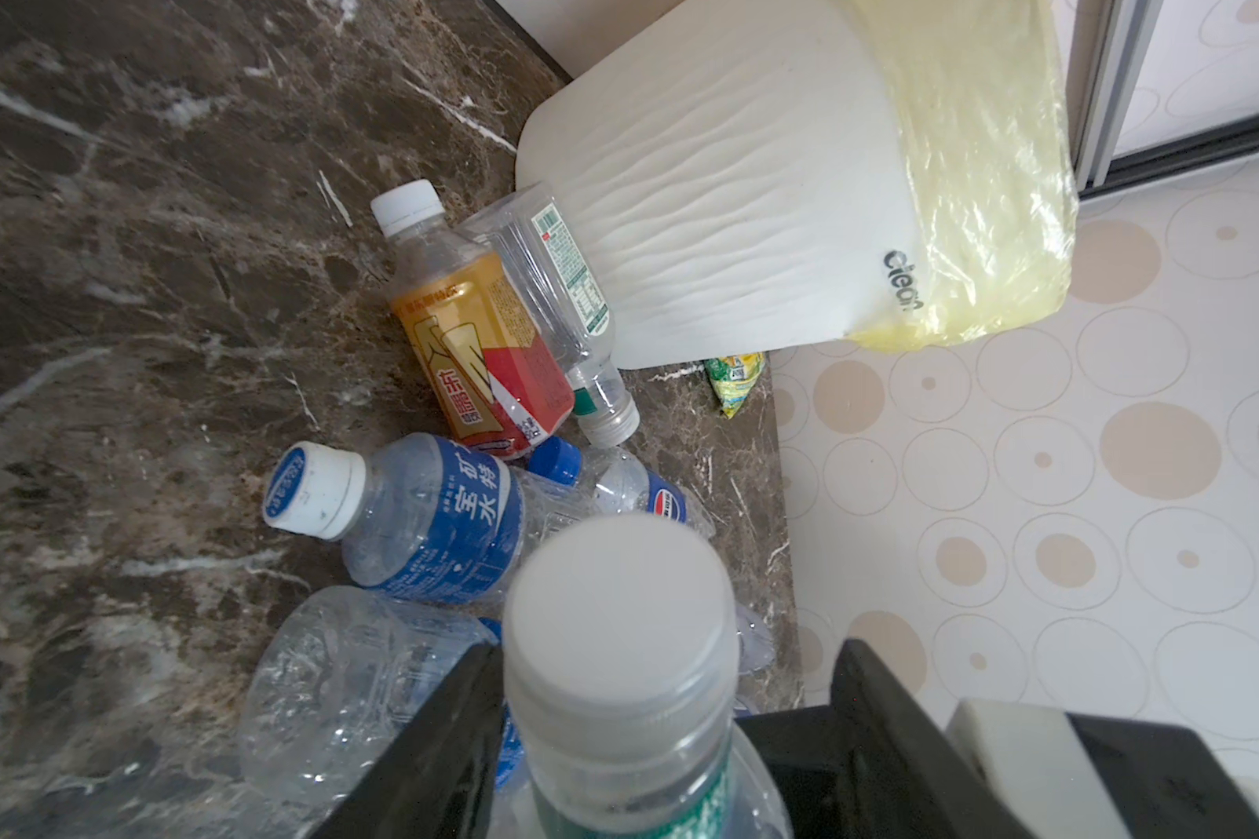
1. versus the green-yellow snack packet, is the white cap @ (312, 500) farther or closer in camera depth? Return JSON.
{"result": "closer"}
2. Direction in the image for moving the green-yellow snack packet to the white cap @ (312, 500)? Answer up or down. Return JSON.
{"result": "down"}
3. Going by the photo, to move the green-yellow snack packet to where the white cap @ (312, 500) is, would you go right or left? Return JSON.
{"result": "left"}
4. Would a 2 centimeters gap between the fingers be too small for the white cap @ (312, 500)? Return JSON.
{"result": true}
